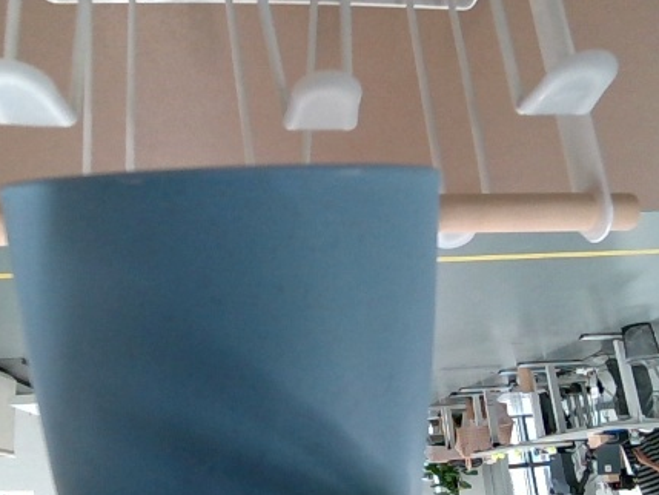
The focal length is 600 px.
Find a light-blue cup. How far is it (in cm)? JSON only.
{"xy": [229, 320], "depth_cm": 8.6}
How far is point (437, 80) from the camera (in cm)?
39.7
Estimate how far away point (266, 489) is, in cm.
9.1
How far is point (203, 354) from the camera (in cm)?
8.6
